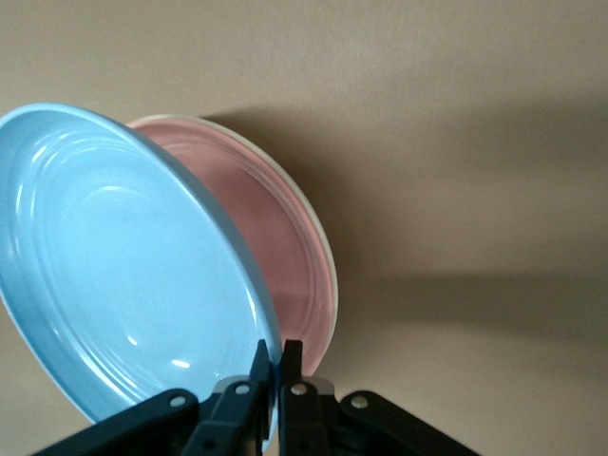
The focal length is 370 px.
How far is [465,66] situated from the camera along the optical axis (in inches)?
6.65

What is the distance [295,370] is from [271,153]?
13.2cm

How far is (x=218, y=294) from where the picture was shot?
6.80 inches

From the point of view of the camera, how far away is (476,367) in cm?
21.9

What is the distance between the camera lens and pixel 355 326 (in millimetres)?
242

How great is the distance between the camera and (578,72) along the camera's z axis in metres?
0.15

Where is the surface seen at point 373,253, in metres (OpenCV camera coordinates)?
(0.040, 0.014, 0.219)

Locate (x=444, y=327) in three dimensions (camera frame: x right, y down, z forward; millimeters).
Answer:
(82, 58, 218)

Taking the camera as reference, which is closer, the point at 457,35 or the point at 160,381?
the point at 457,35

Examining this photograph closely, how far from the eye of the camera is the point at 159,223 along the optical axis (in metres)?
0.17

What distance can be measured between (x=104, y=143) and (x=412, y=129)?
0.15 meters

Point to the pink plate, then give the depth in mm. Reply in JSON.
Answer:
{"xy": [290, 250], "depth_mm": 215}

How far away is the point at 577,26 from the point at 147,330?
0.815 feet

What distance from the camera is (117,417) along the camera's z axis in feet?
0.33

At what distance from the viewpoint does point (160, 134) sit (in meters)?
0.22

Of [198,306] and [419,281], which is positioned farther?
[419,281]

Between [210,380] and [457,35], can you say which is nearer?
[457,35]
